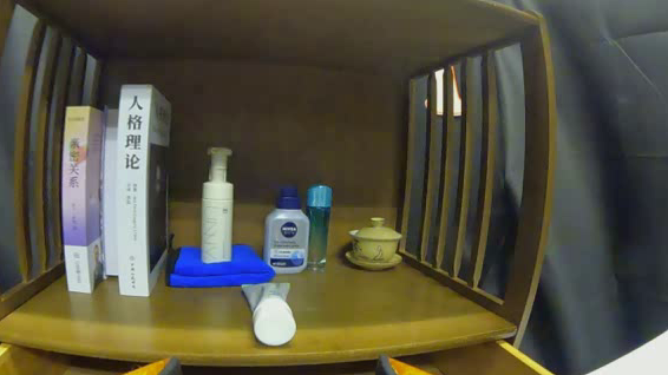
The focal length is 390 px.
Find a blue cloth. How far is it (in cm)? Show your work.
Position in the image: (244, 270)
Endpoints: (174, 267), (266, 263)
Apparent span = √((266 - 174)² + (267 - 263)²) = 92 px
Real span ≈ 11.9 cm
Distance = focal length · real span / apparent span = 390 · 11.9 / 92 = 50.4 cm
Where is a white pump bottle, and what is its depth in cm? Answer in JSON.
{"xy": [217, 190], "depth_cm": 52.4}
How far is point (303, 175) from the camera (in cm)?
65.7
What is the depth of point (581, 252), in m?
0.943
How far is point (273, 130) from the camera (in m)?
0.638
